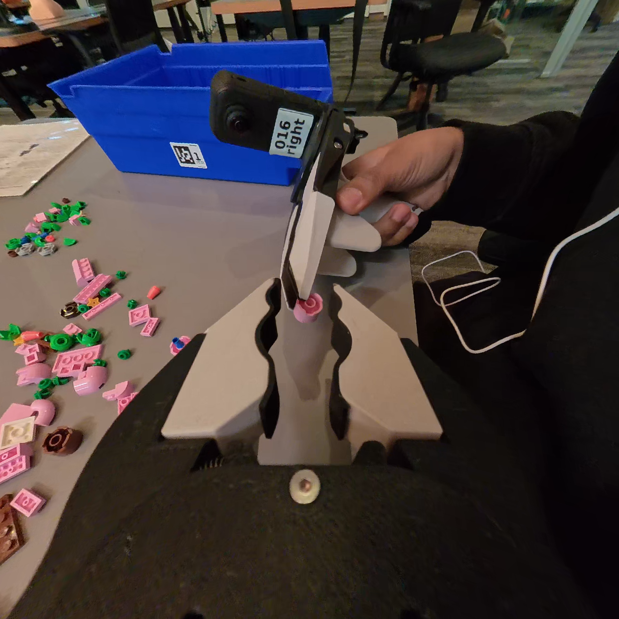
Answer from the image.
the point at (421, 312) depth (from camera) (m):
0.263
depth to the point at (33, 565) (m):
0.133
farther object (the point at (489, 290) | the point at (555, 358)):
point at (489, 290)
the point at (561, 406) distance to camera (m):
0.124
